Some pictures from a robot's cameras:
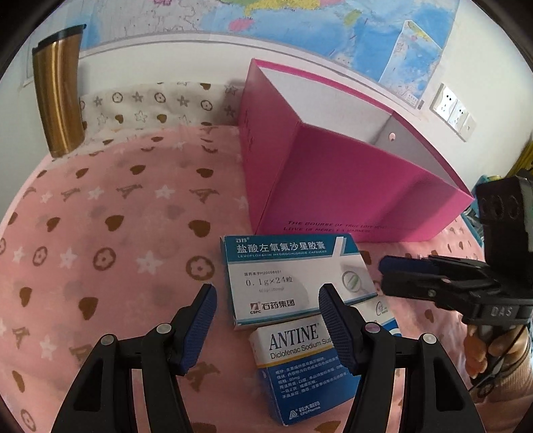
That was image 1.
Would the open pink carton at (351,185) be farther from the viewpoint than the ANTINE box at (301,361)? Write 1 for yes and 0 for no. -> 1
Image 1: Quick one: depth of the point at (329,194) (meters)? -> 0.138m
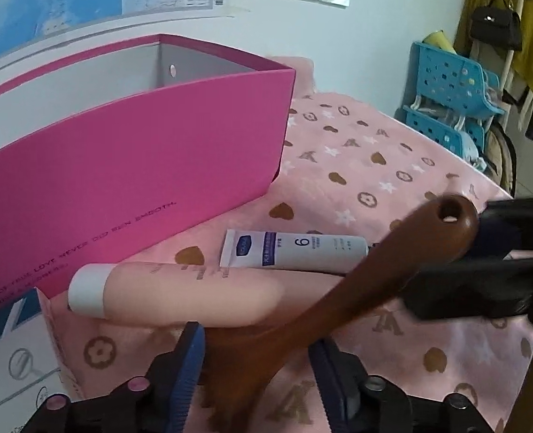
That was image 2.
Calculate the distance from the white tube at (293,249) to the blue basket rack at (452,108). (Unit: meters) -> 0.788m
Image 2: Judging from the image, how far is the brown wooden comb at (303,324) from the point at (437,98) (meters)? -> 0.857m
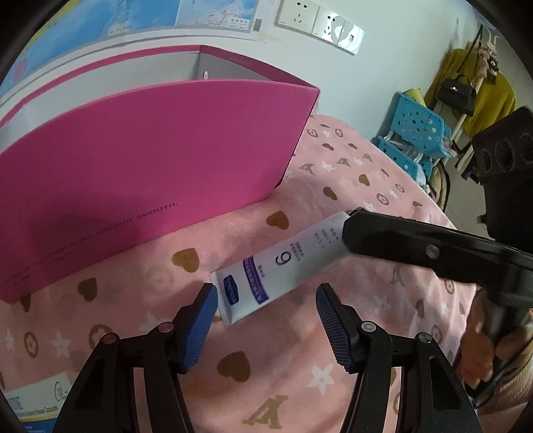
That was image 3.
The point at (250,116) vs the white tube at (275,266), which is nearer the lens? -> the point at (250,116)
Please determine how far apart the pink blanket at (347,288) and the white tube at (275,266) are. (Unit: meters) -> 0.065m
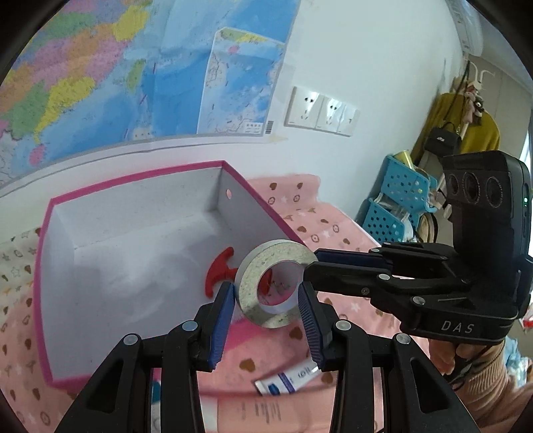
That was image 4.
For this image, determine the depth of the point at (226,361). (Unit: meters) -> 0.203m
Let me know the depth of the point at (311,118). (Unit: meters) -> 0.386m
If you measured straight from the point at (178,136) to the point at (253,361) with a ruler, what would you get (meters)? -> 0.335m
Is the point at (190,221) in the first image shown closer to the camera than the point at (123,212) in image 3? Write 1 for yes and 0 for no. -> 0
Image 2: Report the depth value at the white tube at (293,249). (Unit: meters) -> 0.175m
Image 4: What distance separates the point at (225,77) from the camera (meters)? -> 0.244m
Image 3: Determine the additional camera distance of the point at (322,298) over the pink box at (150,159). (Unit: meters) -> 0.021m
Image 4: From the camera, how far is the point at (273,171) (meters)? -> 0.440m
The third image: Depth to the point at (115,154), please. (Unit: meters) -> 0.070m
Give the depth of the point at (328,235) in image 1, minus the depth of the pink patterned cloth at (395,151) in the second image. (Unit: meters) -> -0.161m
